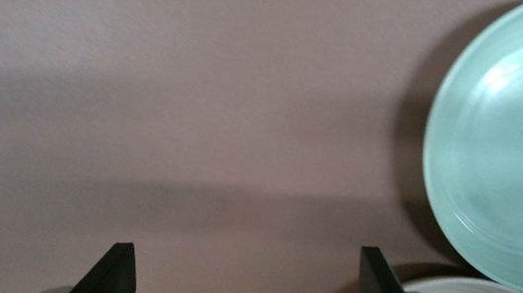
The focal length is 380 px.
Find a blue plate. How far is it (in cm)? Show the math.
Position in the image: (503, 138)
Edge pixels: (503, 16), (503, 283)
Size in the image = 283 − 16 = 267 px
True size ≈ 17.2 cm
Depth = focal length × true size / size in the image = 380 × 17.2 / 267 = 24.5 cm
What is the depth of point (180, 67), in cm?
25.3
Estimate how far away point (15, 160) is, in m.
0.260
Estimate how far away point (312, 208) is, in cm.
26.8
